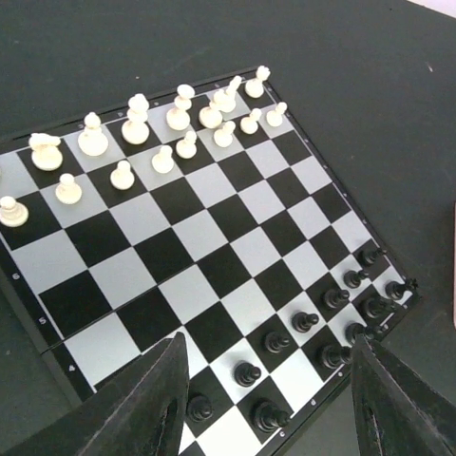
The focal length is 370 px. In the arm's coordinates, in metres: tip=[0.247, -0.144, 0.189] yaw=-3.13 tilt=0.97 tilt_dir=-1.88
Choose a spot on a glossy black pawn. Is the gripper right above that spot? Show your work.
Glossy black pawn: at (302, 320)
Where the gripper would land: (158, 389)
Offset right in the image ≈ 0.095 m
Offset up in the image ≈ 0.049 m
Image right, in the arm's axes = (cos(yaw), sin(yaw)) = (cos(-3.13), sin(-3.13)) = (-1.000, -0.012)
Image up, in the arm's axes = (-sin(yaw), cos(yaw)) = (0.012, -1.000)
Move = offset right · image right + offset up · image up = 0.095 · (-1.000, -0.012) + 0.049 · (0.012, -1.000) = (-0.094, -0.050) m
Target = tip + move = (0.247, -0.144) + (-0.094, -0.050) = (0.153, -0.194) m
Length of the move = √((-0.094)² + (-0.050)²) = 0.106 m
Lined up (within 0.02 m)? 0.106 ≥ 0.02, so no
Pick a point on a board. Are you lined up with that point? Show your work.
Board: at (233, 242)
Where the gripper would land: (158, 389)
Offset right in the image ≈ 0.040 m
Offset up in the image ≈ 0.106 m
Image right, in the arm's axes = (cos(yaw), sin(yaw)) = (cos(-3.13), sin(-3.13)) = (-1.000, -0.012)
Image up, in the arm's axes = (-sin(yaw), cos(yaw)) = (0.012, -1.000)
Move = offset right · image right + offset up · image up = 0.040 · (-1.000, -0.012) + 0.106 · (0.012, -1.000) = (-0.039, -0.106) m
Target = tip + move = (0.247, -0.144) + (-0.039, -0.106) = (0.208, -0.250) m
Length of the move = √((-0.039)² + (-0.106)²) = 0.113 m
Lined up (within 0.02 m)? 0.113 ≥ 0.02, so no
